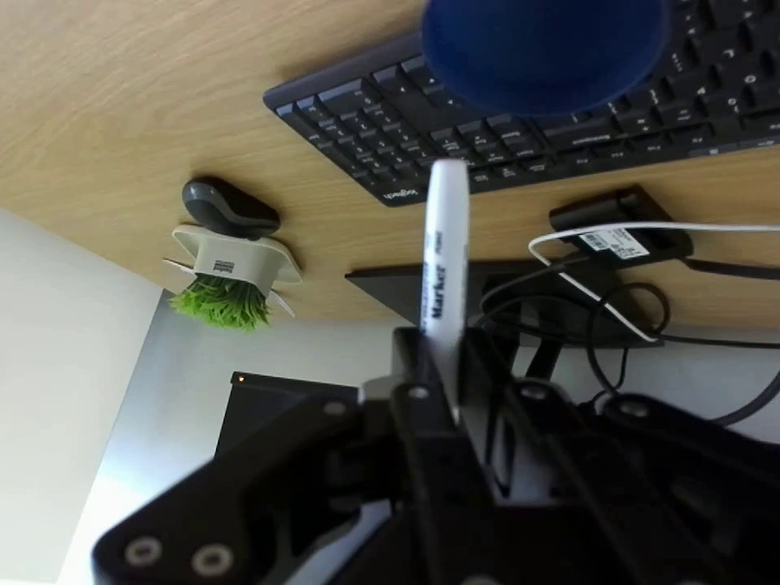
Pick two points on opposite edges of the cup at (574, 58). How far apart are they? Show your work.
Actual span ~ 7.7 cm
Endpoints: (425, 58), (660, 58)
Span in the image = 660 - 425 = 235 px
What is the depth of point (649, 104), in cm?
29.9
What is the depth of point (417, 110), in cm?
35.3
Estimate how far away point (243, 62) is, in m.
0.38
